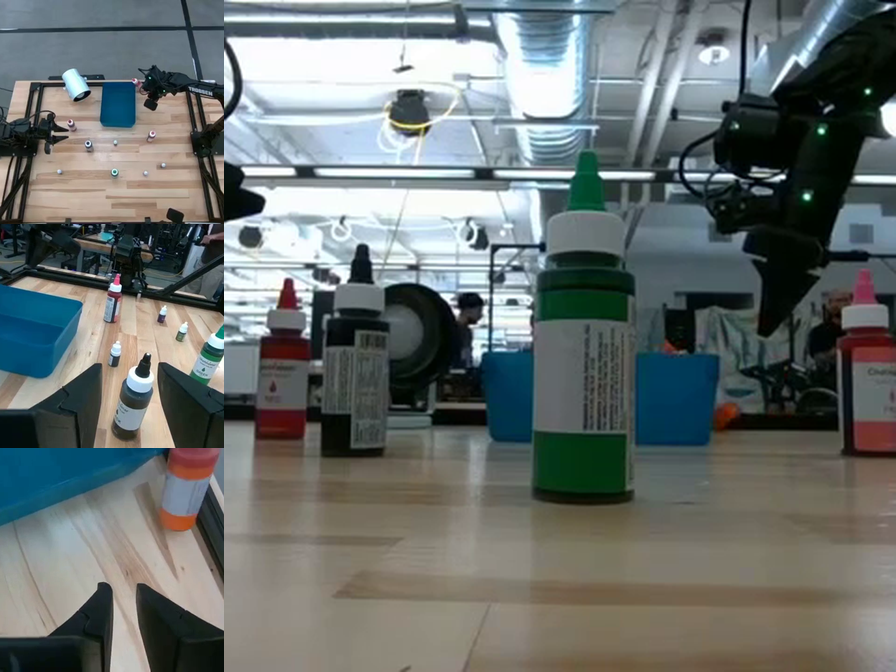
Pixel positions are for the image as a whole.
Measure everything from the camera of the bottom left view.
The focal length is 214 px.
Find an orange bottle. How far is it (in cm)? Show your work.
Position in the image: (189, 481)
Endpoints: (165, 477), (208, 484)
Apparent span = √((208 − 165)² + (484 − 477)²) = 44 px
True span ≈ 3.6 cm
Distance = focal length × true span ÷ apparent span = 214 × 3.6 ÷ 44 = 17.5 cm
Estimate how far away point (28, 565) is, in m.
0.198
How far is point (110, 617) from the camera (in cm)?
7.6
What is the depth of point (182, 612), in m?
0.073
